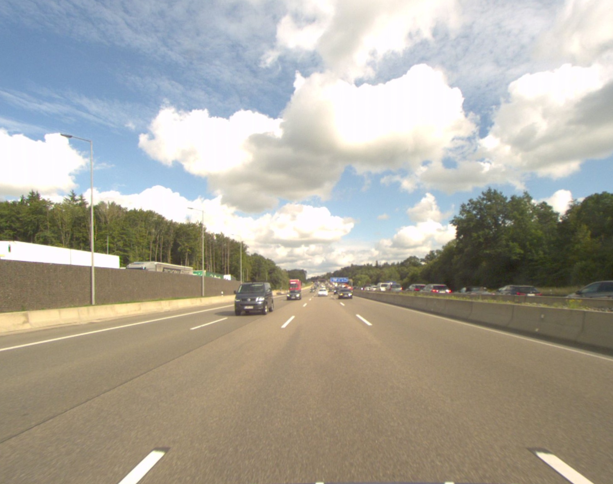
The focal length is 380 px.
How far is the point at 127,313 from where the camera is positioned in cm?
2515

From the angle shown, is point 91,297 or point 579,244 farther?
point 579,244

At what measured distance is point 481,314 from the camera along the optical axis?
14.9 metres

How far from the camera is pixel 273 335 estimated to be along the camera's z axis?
13.2m

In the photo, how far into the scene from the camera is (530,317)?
11266 millimetres

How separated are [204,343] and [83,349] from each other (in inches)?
138

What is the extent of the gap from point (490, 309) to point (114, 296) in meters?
27.9

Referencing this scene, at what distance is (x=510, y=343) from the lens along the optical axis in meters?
9.79

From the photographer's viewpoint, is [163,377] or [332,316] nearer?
[163,377]

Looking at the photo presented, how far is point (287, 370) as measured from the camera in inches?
300

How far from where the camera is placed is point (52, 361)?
9700 millimetres

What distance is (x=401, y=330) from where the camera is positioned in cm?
1364

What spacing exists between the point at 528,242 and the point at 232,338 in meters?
80.3

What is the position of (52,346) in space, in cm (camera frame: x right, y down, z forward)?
(-817, 341, 1239)

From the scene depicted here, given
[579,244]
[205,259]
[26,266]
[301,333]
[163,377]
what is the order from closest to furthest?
[163,377]
[301,333]
[26,266]
[205,259]
[579,244]

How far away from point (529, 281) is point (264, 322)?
7455 cm

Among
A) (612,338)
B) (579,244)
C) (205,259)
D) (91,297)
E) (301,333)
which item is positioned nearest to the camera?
(612,338)

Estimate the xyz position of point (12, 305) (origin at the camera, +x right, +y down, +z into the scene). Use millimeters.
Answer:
(-15758, 3507, 20956)

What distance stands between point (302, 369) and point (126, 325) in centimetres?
1442

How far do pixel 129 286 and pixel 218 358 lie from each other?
2764cm

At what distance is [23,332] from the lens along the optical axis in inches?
644

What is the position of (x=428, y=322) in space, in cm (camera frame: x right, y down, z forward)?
(531, 350, 1611)

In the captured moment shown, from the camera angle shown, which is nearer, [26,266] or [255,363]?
[255,363]
